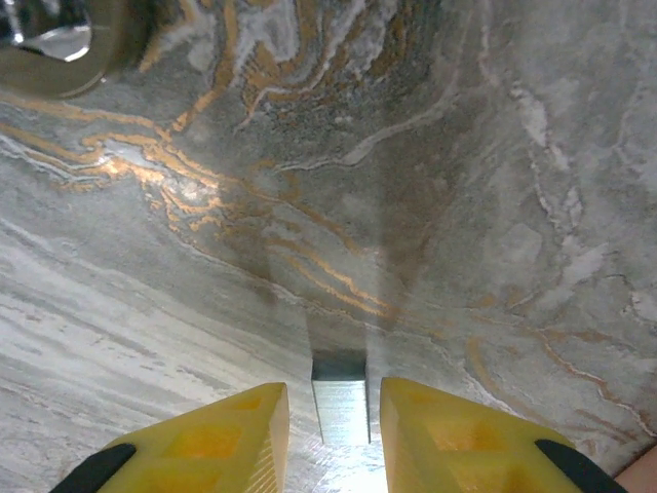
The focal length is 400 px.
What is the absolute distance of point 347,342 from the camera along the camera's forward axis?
91 mm

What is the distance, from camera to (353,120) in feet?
0.207

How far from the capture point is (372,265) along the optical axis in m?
0.079

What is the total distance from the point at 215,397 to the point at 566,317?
0.284 feet

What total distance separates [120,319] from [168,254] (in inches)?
0.97

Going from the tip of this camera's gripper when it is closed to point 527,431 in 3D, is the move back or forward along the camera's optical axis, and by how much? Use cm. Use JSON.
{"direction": "back", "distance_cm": 2.8}

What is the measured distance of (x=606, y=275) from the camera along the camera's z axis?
7.7 centimetres

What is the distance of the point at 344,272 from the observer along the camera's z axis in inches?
3.15

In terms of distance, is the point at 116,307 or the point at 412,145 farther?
the point at 116,307

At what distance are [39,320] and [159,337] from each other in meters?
0.028

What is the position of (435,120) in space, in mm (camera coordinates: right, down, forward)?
(17, -20, 62)

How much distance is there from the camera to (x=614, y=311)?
8.2 cm

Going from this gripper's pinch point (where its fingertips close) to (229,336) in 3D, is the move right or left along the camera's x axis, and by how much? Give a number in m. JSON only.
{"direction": "left", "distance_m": 0.024}

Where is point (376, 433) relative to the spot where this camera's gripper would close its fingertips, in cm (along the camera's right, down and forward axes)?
(1.2, 1.7, 1.8)

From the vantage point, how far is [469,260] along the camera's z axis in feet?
0.252

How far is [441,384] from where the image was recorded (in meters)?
0.098

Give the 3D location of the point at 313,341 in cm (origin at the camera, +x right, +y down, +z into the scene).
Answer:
(-0.4, 2.2, 9.2)

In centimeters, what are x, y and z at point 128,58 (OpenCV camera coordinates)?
(-3.0, -2.8, 5.9)

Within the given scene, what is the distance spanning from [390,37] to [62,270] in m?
0.079

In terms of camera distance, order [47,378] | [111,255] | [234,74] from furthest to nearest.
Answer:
[47,378]
[111,255]
[234,74]

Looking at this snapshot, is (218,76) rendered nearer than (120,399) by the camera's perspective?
Yes

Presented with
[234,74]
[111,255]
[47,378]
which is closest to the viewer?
[234,74]

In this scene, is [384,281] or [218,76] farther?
[384,281]

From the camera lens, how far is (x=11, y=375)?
105 mm

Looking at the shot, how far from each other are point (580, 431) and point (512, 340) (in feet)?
0.140

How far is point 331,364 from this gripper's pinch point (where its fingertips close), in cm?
0.8
